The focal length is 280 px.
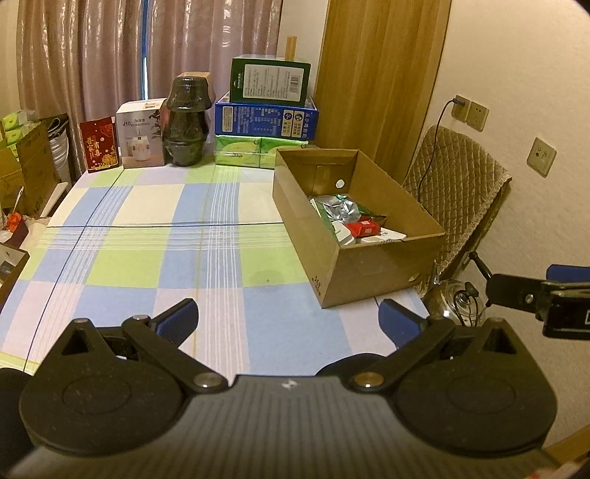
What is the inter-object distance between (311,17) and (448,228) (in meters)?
0.921

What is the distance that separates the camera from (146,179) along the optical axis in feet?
2.189

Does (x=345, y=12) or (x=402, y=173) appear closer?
(x=345, y=12)

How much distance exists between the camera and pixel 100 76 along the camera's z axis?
116.8cm

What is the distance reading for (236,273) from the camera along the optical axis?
1.519 ft

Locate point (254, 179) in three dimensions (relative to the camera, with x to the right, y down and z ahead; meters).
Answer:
(-0.091, -0.147, 0.721)

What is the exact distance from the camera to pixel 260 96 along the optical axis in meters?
0.650

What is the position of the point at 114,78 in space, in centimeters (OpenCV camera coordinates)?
(-105.6, -94.6, 122.3)

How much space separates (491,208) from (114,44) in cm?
198.6

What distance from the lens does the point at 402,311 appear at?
0.114 m

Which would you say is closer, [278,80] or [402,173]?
[278,80]

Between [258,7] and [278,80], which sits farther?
[258,7]

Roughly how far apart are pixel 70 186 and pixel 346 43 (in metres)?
1.712

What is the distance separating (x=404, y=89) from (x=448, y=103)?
0.177 meters

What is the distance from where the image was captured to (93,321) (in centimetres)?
33.4

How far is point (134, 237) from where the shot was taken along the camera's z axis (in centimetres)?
49.8

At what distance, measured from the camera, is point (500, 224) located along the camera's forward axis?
2.244ft

